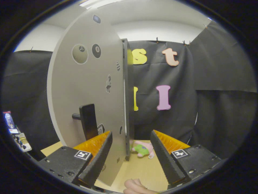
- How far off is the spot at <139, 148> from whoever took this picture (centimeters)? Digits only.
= 55.9
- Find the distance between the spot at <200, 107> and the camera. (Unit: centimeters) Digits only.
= 72.8
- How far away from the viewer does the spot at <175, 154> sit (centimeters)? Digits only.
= 6.6
